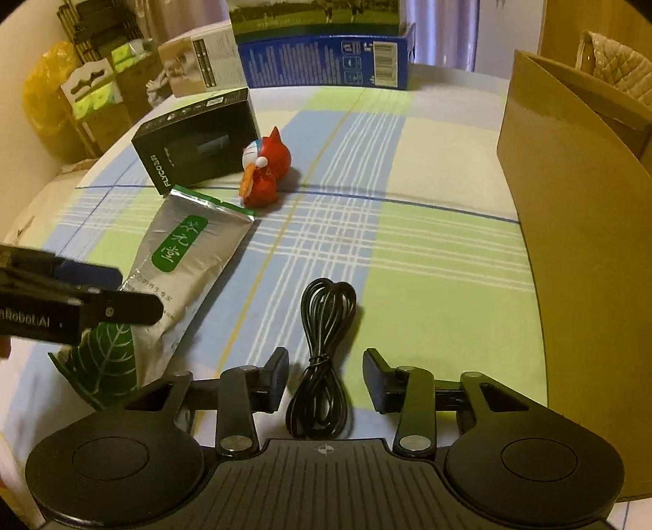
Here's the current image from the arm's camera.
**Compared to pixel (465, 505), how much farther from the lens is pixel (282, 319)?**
Approximately 16.1 centimetres

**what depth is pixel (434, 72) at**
Approximately 45.3 centimetres

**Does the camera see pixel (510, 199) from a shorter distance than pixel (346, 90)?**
Yes

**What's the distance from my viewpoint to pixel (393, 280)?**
Approximately 20.8 centimetres

